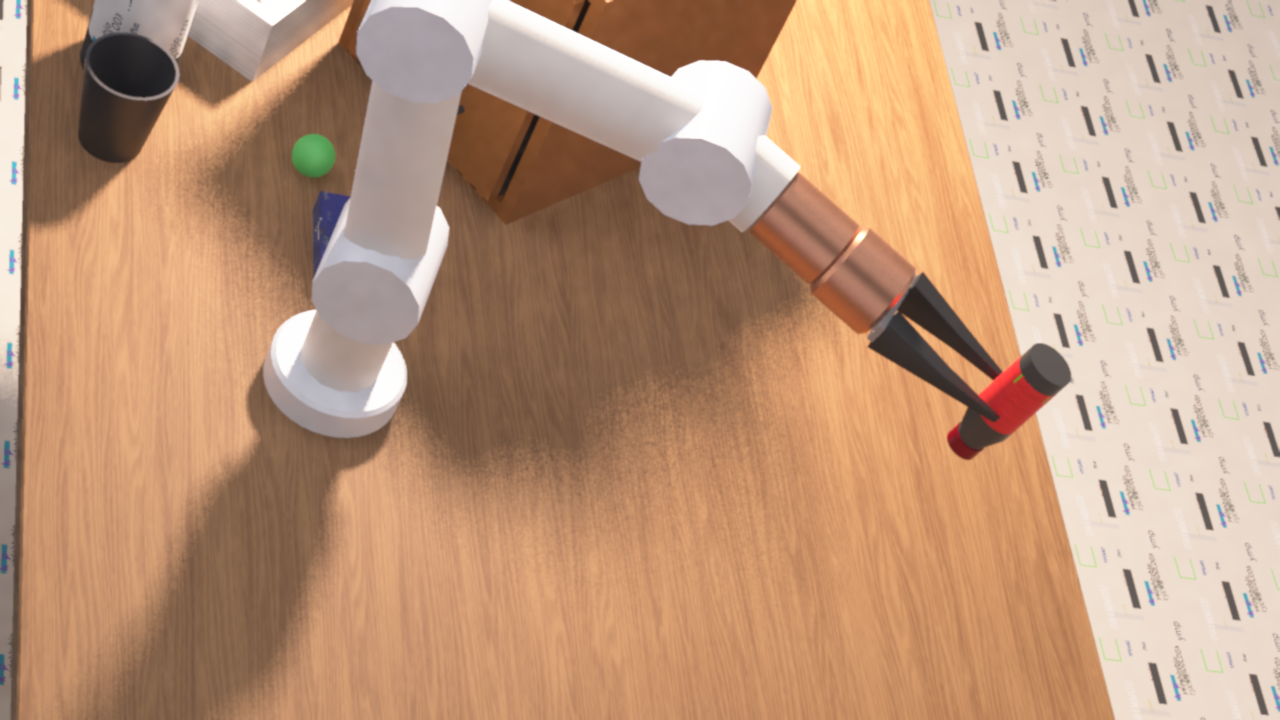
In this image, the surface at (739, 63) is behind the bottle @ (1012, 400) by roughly 1.6 feet.
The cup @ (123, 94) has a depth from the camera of 8.8 feet.
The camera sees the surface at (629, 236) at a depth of 9.3 feet.
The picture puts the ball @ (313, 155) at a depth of 8.9 feet.
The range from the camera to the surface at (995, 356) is 9.6 feet.
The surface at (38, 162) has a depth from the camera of 8.7 feet.
